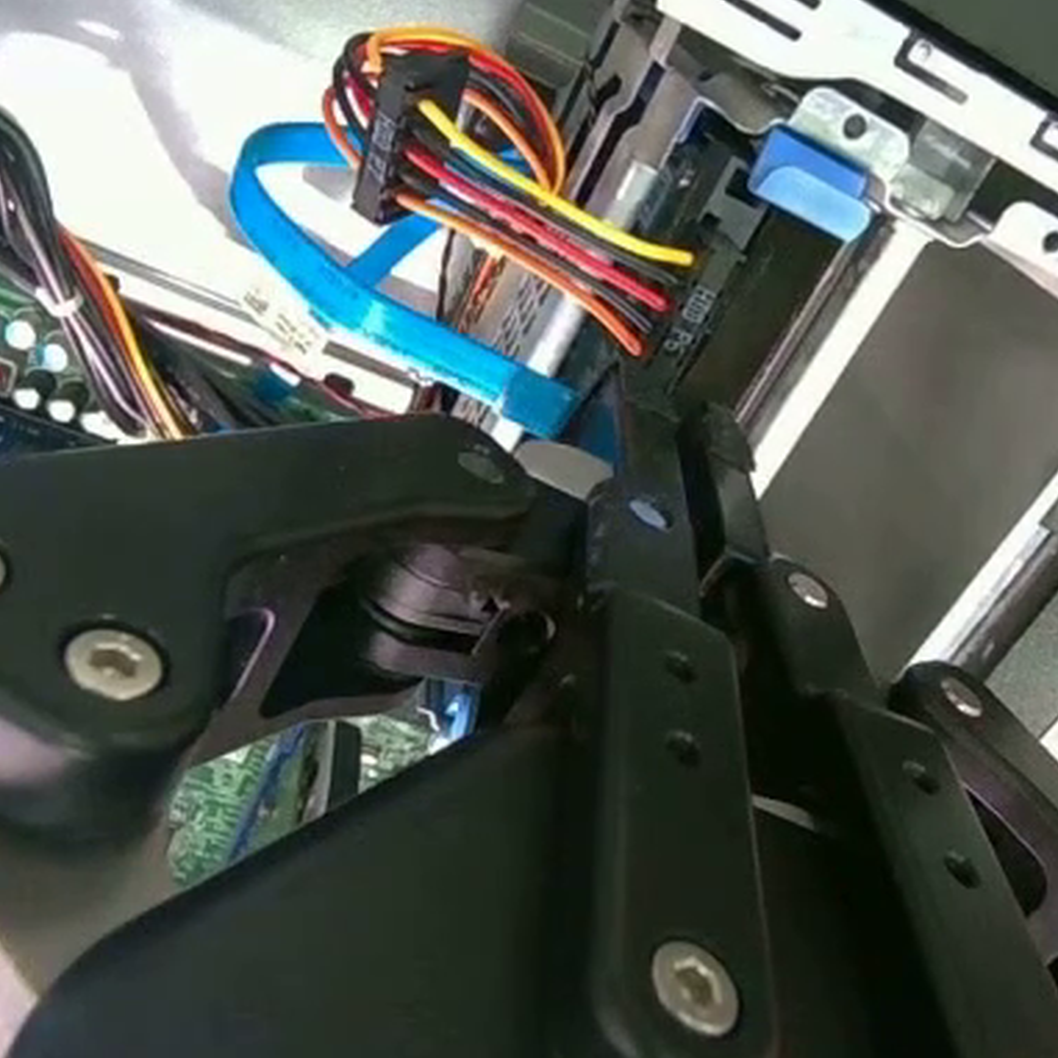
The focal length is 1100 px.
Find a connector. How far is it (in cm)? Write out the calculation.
Position in the image: (415, 79)
Endpoints: (376, 223), (432, 55)
Apparent span = sqrt((432 - 376)^2 + (223 - 55)^2) = 177 px
Actual span ≈ 2.5 cm
Distance from the camera = focal length * actual span / apparent span = 1100 * 2.5 / 177 = 15.5 cm
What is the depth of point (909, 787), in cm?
9.4
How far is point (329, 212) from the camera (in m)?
0.31
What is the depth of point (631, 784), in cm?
7.9
